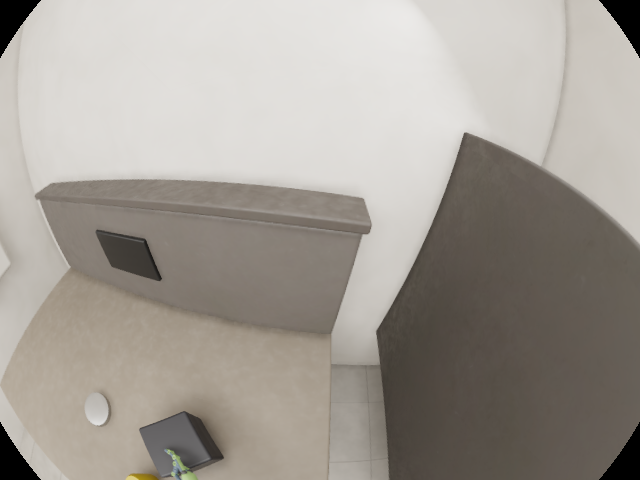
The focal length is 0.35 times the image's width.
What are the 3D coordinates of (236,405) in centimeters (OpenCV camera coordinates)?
(-30.9, 61.2, 62.0)

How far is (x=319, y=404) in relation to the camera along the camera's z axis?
2.217 feet

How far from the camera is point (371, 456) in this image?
0.93 meters

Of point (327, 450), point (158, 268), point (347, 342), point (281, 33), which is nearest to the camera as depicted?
point (281, 33)

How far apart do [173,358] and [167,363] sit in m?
0.04

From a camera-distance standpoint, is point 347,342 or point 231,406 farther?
point 347,342

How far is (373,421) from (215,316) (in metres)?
1.27

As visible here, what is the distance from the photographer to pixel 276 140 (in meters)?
0.62

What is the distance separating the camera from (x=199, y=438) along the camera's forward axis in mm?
390

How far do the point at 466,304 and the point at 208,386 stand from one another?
3.075 ft

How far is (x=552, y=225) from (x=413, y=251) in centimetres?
60.7

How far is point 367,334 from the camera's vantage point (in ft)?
4.06

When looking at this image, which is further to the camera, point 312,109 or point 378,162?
point 378,162

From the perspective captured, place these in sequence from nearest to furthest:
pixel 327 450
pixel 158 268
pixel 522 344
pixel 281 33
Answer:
pixel 522 344 → pixel 281 33 → pixel 327 450 → pixel 158 268

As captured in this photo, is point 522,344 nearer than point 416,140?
Yes

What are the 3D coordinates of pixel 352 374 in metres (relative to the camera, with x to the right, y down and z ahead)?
(0.247, 1.021, 1.460)

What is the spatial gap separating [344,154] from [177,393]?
106.6 cm

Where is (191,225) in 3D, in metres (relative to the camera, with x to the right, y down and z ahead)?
(-0.402, -0.045, 0.614)

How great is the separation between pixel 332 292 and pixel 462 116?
747 millimetres

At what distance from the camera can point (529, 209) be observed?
1.050ft

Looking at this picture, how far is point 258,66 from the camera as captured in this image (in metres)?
0.48

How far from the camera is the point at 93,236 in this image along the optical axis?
665 millimetres

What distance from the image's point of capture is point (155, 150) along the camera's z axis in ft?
2.05
